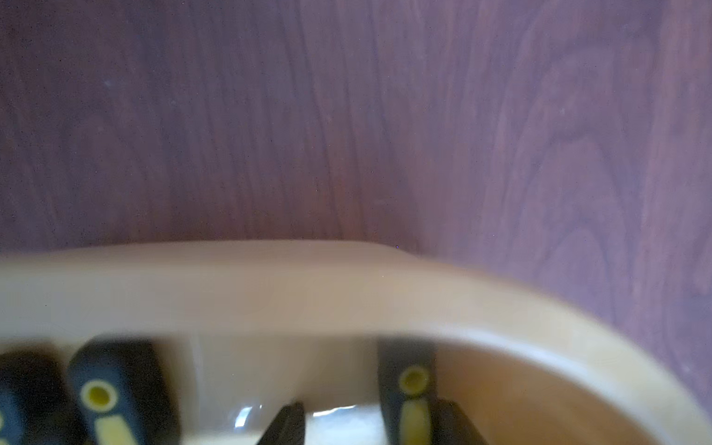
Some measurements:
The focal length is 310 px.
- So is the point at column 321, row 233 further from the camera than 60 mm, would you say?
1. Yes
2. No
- 1.
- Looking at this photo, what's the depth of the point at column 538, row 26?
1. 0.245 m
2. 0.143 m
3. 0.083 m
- 3.
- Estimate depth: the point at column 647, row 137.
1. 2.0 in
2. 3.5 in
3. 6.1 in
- 2.
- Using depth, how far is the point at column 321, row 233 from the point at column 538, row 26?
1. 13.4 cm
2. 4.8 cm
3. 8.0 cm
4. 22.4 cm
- 3.
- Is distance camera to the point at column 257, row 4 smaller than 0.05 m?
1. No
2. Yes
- 1.
